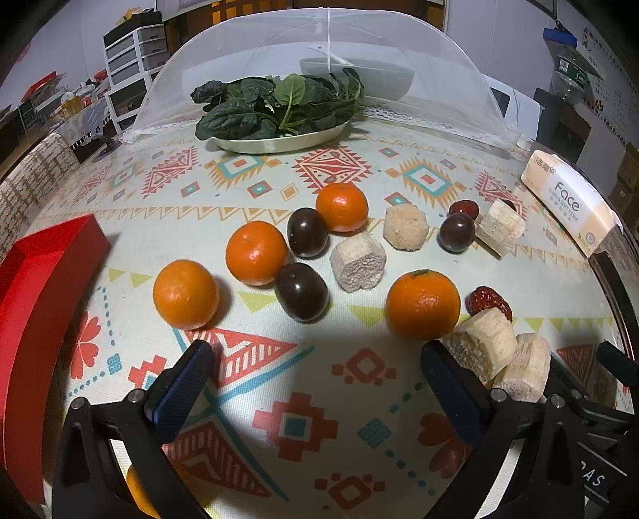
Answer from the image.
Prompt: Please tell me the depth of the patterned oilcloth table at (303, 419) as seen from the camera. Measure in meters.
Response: 0.095

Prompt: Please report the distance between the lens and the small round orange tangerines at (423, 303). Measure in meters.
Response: 0.095

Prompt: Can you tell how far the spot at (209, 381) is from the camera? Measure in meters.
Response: 0.103

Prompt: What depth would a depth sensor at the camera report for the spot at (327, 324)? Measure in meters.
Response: 0.122

